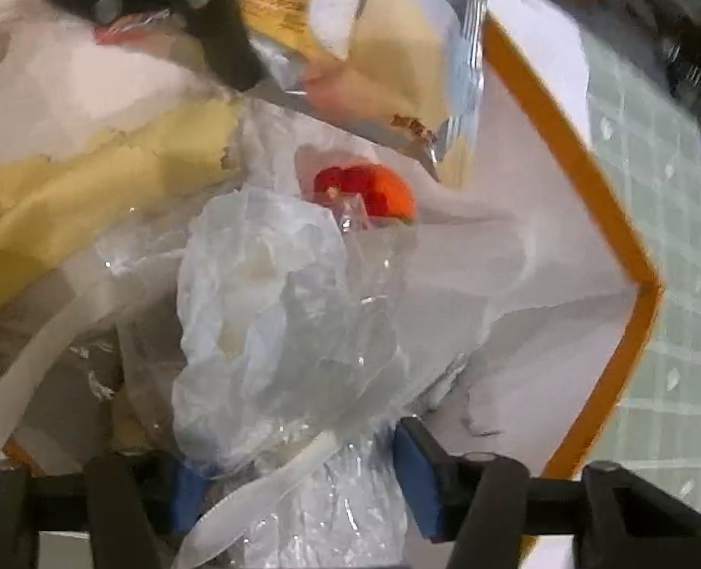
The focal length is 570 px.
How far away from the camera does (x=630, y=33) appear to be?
188.2 cm

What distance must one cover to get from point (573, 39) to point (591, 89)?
0.046 meters

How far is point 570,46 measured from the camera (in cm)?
41.4

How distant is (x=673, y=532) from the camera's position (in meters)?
0.069

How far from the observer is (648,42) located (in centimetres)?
194.4

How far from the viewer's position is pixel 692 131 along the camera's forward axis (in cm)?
50.3

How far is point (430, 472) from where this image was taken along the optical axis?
0.100 meters

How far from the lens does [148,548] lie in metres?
0.063

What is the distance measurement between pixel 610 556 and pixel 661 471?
1.379ft

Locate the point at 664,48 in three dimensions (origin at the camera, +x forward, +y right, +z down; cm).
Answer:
(192.3, 128.6, -95.3)

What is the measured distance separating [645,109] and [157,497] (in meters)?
0.517

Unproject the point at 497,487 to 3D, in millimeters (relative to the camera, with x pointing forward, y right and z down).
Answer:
(85, 24, 32)

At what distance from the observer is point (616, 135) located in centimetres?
42.3

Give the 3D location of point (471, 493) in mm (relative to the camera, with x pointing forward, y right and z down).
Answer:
(95, 22, 37)

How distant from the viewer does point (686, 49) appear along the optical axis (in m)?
1.969

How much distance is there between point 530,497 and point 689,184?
50.8 centimetres

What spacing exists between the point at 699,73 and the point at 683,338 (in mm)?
2185

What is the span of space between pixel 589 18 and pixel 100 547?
213.9 cm
